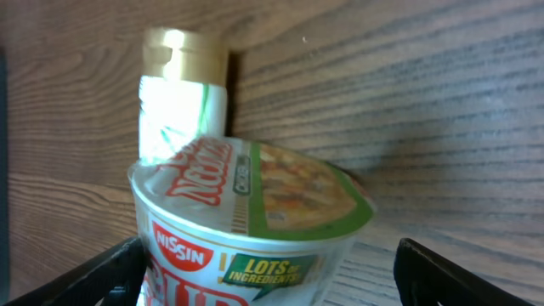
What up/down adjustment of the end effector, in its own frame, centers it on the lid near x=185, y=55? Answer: up 2.2 in
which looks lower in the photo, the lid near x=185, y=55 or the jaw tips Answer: the jaw tips
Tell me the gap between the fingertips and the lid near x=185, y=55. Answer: roughly 4.4 in
